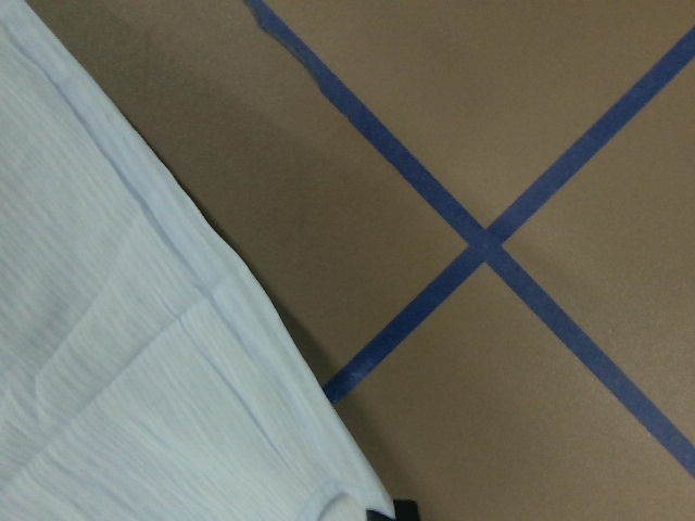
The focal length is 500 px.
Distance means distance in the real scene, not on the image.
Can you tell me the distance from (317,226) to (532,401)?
0.125 metres

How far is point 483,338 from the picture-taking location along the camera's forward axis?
22.7 cm

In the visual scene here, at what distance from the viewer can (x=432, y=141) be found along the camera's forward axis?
0.738ft

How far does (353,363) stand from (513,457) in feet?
0.275

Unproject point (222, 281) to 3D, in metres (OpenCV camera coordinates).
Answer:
(-0.051, 0.009, 0.203)

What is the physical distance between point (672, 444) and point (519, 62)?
0.607 feet

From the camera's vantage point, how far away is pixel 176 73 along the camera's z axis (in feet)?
0.748

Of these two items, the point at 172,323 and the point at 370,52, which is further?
the point at 370,52

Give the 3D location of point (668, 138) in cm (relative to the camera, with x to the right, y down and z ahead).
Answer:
(14.1, -5.3, 22.1)

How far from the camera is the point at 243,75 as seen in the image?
22.7cm

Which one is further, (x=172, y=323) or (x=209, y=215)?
(x=209, y=215)

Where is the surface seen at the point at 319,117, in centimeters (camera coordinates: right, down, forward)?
(-1.3, -6.4, 22.6)

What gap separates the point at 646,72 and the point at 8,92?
280mm

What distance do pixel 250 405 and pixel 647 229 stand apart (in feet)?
0.610

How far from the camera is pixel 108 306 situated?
8.28 inches

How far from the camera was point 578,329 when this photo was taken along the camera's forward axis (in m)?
0.225

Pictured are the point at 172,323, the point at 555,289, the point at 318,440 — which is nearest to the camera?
the point at 318,440

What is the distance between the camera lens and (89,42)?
0.229 meters

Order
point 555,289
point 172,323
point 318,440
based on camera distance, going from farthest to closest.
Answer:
point 555,289 → point 172,323 → point 318,440

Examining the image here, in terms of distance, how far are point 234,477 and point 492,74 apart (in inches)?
7.88

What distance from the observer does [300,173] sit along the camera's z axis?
227 mm

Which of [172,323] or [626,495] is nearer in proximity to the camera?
[172,323]

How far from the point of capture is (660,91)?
221 millimetres
